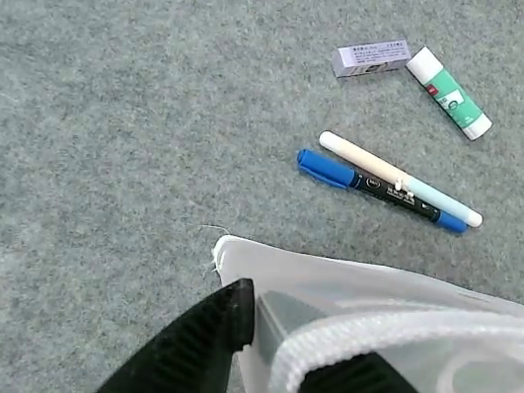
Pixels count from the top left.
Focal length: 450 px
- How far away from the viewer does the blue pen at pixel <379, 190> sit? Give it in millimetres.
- The camera sees the blue pen at pixel <379, 190> at a depth of 297 mm.
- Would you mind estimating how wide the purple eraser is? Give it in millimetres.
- The real width of the purple eraser is roughly 19 mm.
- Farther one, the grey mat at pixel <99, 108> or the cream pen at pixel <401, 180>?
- Of the grey mat and the cream pen at pixel <401, 180>, the camera is farther from the cream pen.
